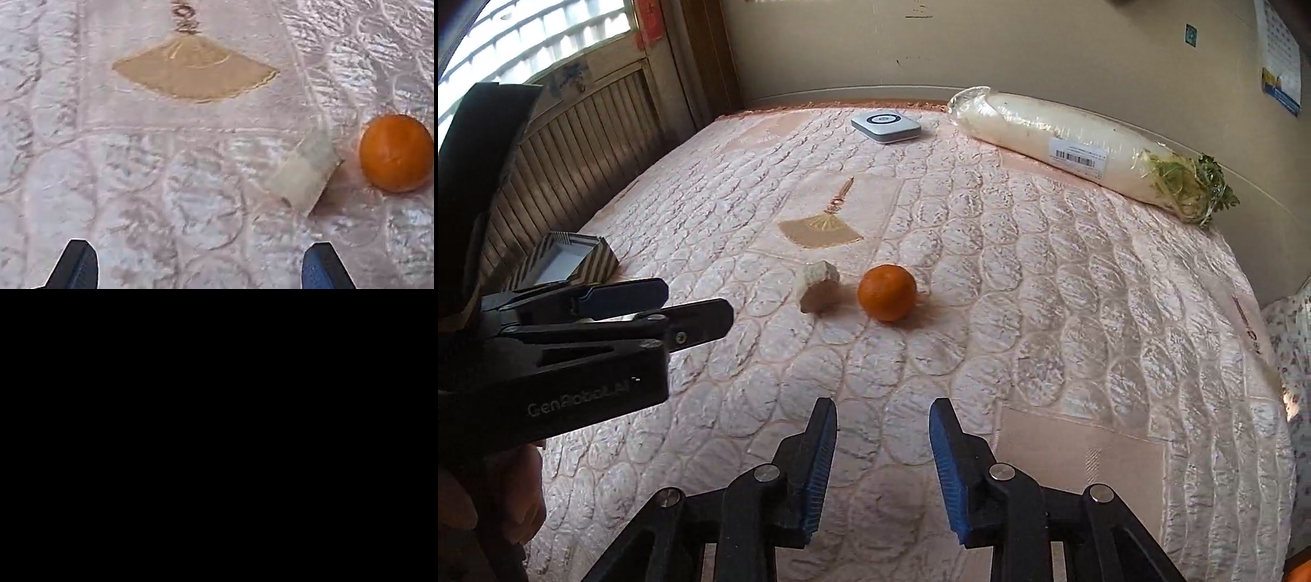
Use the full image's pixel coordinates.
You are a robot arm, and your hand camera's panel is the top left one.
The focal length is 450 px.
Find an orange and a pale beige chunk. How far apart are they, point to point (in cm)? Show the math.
Orange: at (395, 153), depth ≈ 16.3 cm
Pale beige chunk: at (306, 175), depth ≈ 15.2 cm
Difference across the image ≈ 4.0 cm
Depth difference = 16.3 - 15.2 = 1.1 cm
Total distance = √(difference across the image² + depth difference²) = √(4.0² + 1.1²) = 4.1 cm
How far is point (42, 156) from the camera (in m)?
0.176
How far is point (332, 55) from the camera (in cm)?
22.1
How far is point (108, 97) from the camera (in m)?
0.196
